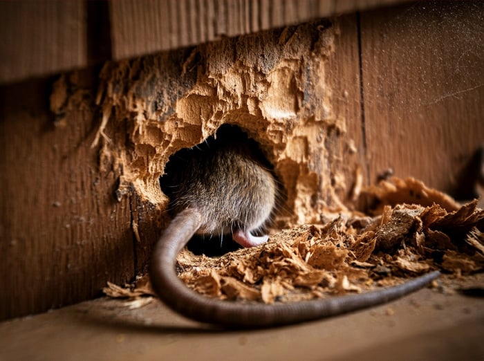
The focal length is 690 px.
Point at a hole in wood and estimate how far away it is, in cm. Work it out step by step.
Location: (234, 191)
Edges: (218, 130), (222, 253)
Size in pixels = √((222 - 218)² + (253 - 130)²) = 123 px
Physical size ≈ 5.5 cm
Distance = focal length · physical size / size in pixels = 690 · 5.5 / 123 = 30.9 cm
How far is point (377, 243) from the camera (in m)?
0.27
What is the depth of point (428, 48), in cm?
29.2
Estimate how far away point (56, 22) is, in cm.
21.9
